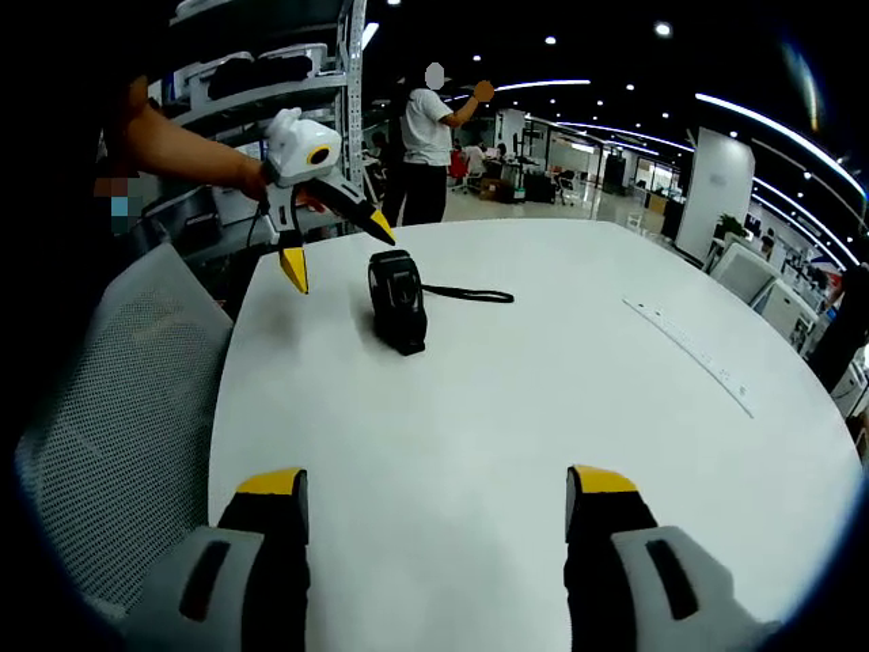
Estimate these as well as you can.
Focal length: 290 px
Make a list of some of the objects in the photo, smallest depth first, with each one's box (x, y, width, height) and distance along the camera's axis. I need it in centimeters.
- black tape measure: [368, 250, 147, 105]; 27.2 cm
- metal shelf: [183, 209, 165, 56]; 85.6 cm
- black office chair: [557, 170, 19, 36]; 462.0 cm

